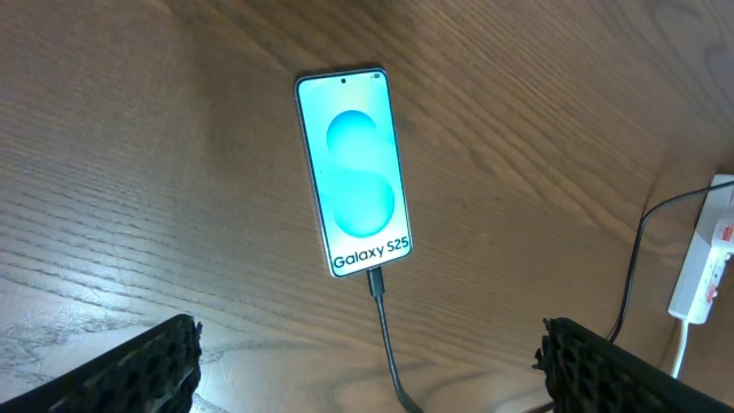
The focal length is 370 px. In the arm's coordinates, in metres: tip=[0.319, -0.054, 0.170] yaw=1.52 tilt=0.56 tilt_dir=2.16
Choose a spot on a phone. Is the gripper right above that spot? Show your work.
Phone: at (345, 108)
Going straight down, the gripper lands at: (250, 225)
Error right in the image ~ 0.065 m
Error up in the image ~ 0.080 m
Image right, in the arm's axes = (cos(yaw), sin(yaw)) = (cos(1.52), sin(1.52)) = (0.051, 0.999)
Image up, in the arm's axes = (-sin(yaw), cos(yaw)) = (-0.999, 0.051)
Move = error right * image right + error up * image up = 0.065 * (0.051, 0.999) + 0.080 * (-0.999, 0.051) = (-0.077, 0.069) m
Goal = tip + move = (0.319, -0.054) + (-0.077, 0.069) = (0.242, 0.015) m
Distance to move = sqrt((-0.077)**2 + 0.069**2) = 0.103 m
Lined up (within 0.02 m)? 0.103 >= 0.02, so no
